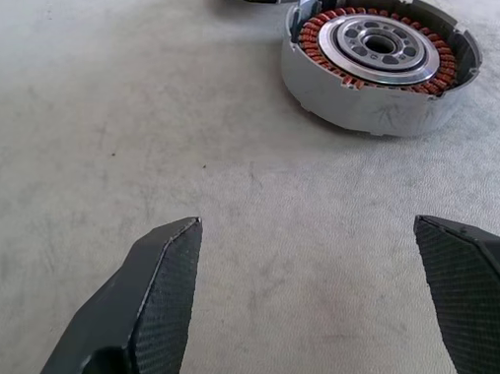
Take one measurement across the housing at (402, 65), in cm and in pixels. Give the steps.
Real size ~ 8.3 cm
Endpoints: (282, 49), (475, 76)
Size in pixels = sqrt((475 - 282)**2 + (76 - 49)**2) = 195 px
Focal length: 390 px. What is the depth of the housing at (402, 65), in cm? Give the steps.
Depth = focal length * real size / size in pixels = 390 * 8.3 / 195 = 16.6 cm
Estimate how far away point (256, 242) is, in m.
0.130
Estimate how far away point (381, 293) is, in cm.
12.2
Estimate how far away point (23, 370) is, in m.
0.099
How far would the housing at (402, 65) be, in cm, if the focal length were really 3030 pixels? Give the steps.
Depth = focal length * real size / size in pixels = 3030 * 8.3 / 195 = 129.0 cm
